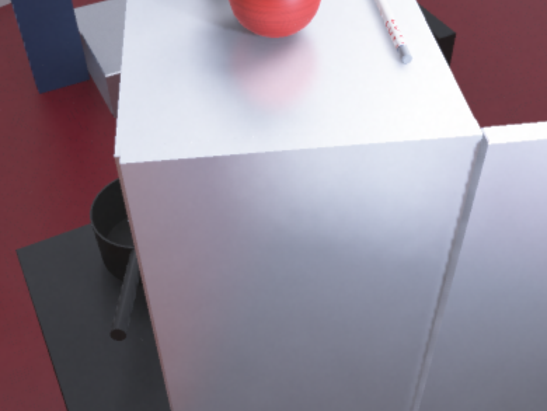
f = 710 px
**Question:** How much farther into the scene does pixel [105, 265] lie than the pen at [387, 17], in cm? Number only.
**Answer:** 67.1

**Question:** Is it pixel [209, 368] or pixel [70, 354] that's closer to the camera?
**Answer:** pixel [209, 368]

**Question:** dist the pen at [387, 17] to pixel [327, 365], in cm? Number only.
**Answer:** 28.3

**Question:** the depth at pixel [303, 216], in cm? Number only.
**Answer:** 45.7

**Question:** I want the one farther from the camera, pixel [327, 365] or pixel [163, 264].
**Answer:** pixel [327, 365]

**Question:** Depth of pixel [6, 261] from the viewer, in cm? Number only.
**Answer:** 236.6

